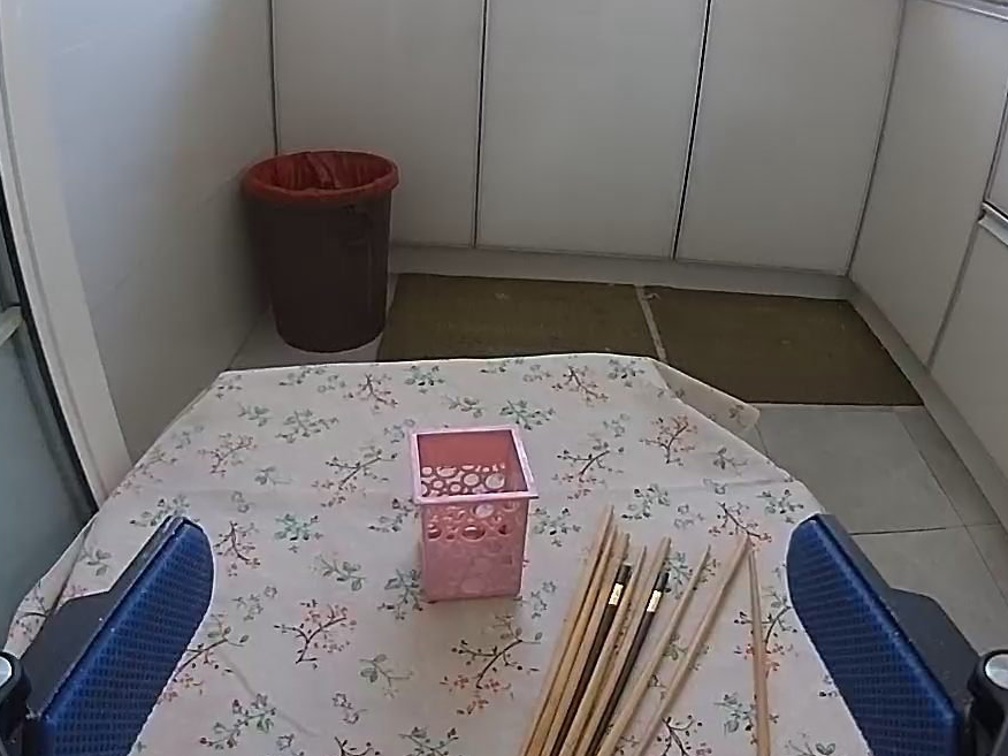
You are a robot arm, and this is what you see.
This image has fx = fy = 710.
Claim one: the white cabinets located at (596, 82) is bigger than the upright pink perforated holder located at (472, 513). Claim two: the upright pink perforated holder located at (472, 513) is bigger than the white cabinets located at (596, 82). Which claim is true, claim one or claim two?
claim one
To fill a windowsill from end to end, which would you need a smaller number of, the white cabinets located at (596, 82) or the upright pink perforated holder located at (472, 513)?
the white cabinets
